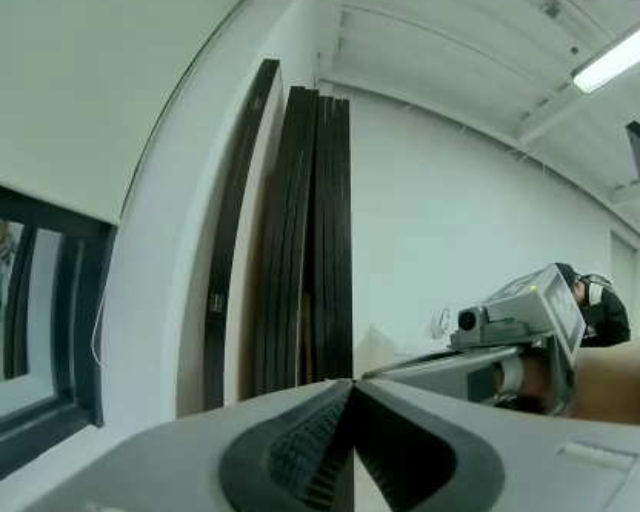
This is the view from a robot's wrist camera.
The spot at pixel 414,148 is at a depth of 1.8 m.
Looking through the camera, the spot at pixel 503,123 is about 1.7 m away.
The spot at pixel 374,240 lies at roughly 1.7 m from the camera.
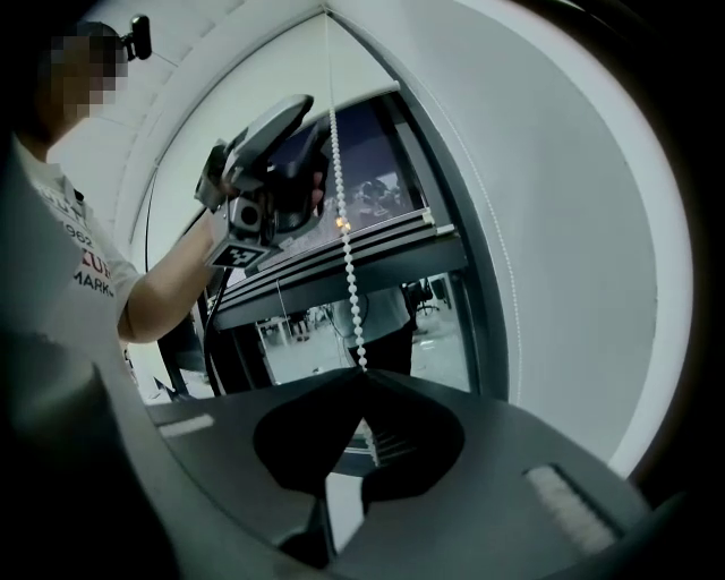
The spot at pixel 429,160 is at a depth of 0.3 m.
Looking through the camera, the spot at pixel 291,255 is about 0.4 m away.
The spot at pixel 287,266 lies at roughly 0.4 m from the camera.
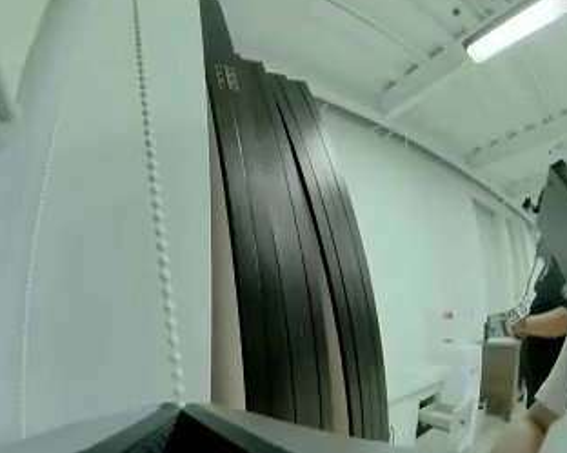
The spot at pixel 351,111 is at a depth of 2.5 m.
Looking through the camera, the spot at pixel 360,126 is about 2.6 m away.
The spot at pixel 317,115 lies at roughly 0.7 m from the camera.
